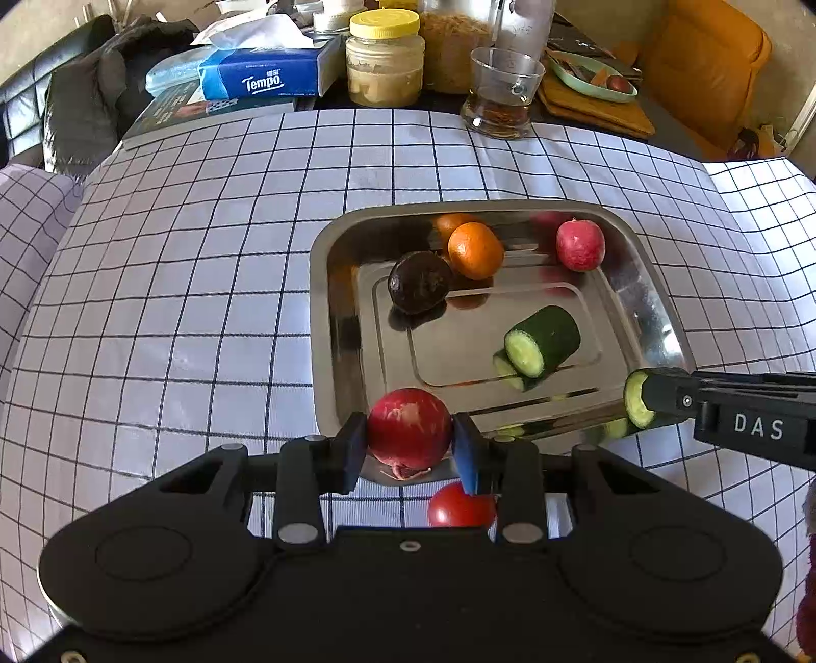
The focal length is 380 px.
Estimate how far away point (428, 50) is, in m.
0.363
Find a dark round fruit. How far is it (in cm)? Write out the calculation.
Location: (421, 279)
Opposite edges: (396, 305), (442, 259)
Size in pixels = sqrt((442 - 396)**2 + (305 - 259)**2) = 65 px
True size ~ 4.3 cm
Distance from the camera = focal length * true size / size in pixels = 380 * 4.3 / 65 = 25.1 cm
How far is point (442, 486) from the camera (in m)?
0.192
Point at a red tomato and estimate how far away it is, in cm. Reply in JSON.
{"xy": [452, 507], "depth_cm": 18.0}
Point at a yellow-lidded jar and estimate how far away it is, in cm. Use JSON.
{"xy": [383, 47], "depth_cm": 31.3}
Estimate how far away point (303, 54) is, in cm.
32.6
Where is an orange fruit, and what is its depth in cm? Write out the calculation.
Location: (474, 249)
Opposite edges: (456, 228), (492, 275)
Size in pixels = sqrt((492 - 456)**2 + (275 - 228)**2) = 59 px
True size ~ 4.1 cm
Distance from the camera = focal length * true size / size in pixels = 380 * 4.1 / 59 = 26.4 cm
